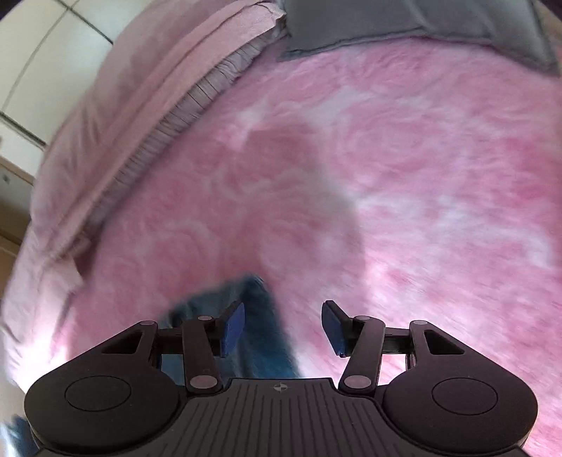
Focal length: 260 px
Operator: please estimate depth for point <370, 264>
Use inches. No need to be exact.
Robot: Depth: 7in.
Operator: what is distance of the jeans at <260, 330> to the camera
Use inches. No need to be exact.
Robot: 8in from the camera.
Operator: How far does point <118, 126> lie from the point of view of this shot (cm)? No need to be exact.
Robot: I'd estimate 34cm.
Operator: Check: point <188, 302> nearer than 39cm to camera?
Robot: Yes.
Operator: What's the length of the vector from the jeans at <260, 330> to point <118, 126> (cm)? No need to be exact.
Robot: My estimate is 38cm.
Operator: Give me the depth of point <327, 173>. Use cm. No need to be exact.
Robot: About 21cm from the camera.
